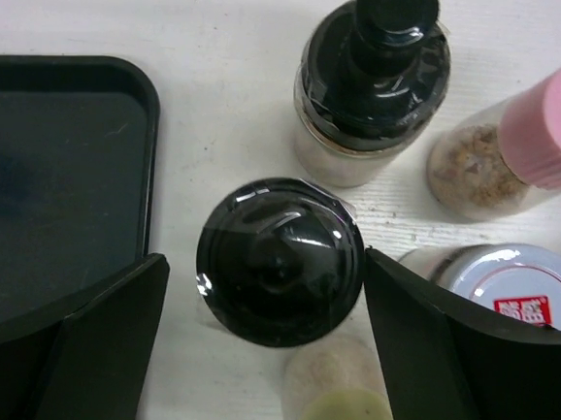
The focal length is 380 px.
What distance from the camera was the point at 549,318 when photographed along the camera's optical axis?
144mm

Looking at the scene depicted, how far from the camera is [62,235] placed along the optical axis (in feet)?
0.826

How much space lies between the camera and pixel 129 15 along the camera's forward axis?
0.885 feet

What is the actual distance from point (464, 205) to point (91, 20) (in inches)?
11.09

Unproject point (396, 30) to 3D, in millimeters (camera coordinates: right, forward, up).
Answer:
(35, 114, 54)

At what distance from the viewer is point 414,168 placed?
9.80 inches

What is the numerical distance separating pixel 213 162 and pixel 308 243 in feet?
0.462

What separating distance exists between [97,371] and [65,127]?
0.222m

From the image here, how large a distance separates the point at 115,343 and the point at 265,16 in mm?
240

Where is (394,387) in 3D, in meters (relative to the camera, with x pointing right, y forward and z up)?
(0.033, 0.108, -0.051)

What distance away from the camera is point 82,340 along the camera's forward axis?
84 millimetres

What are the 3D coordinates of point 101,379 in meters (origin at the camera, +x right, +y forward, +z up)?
(-0.044, 0.093, -0.042)

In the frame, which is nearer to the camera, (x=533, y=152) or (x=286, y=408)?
(x=533, y=152)

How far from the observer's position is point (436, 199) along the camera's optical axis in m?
0.246

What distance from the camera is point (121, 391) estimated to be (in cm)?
10.4

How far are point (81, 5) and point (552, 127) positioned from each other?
302mm

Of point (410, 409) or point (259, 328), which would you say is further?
point (259, 328)

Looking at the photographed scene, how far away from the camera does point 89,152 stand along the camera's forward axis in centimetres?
25.8

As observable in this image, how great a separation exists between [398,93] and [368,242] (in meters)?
0.123

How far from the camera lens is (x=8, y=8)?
0.899 ft

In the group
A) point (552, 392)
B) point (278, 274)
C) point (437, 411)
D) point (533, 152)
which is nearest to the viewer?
point (552, 392)

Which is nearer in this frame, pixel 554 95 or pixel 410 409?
pixel 410 409

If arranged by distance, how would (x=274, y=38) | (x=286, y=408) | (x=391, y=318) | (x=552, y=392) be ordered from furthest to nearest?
(x=274, y=38) → (x=286, y=408) → (x=391, y=318) → (x=552, y=392)
